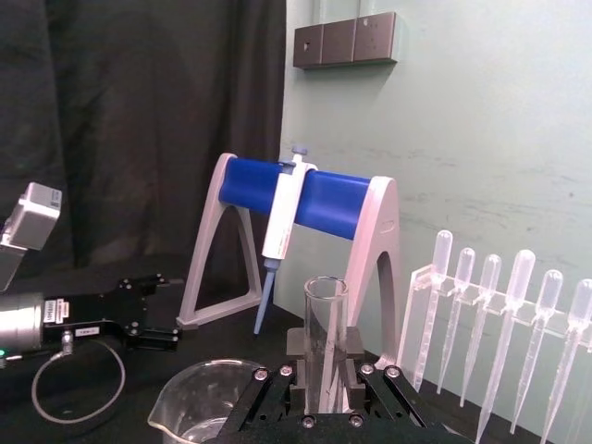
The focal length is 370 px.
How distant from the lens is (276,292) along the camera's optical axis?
1.120 metres

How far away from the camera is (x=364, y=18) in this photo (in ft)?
2.486

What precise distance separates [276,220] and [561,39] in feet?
1.835

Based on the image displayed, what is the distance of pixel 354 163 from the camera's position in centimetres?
87.1

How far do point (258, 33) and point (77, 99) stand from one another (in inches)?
16.99

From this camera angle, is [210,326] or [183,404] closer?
[183,404]

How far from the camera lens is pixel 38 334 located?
1.126 feet

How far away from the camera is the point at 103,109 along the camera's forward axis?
73.4 centimetres

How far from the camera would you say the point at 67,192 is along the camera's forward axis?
0.721m

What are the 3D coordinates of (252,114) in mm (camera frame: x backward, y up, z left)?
(-915, 273, 109)

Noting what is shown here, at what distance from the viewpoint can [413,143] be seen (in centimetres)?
77.0

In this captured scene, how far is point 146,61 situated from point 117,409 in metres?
0.671

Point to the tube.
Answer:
(326, 315)

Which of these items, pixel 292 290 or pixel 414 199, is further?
pixel 292 290

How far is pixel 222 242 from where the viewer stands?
39.51 inches

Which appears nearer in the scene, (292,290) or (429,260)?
(429,260)

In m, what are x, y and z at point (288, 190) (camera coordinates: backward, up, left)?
(-0.432, 0.039, 0.008)

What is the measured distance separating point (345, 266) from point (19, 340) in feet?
2.319
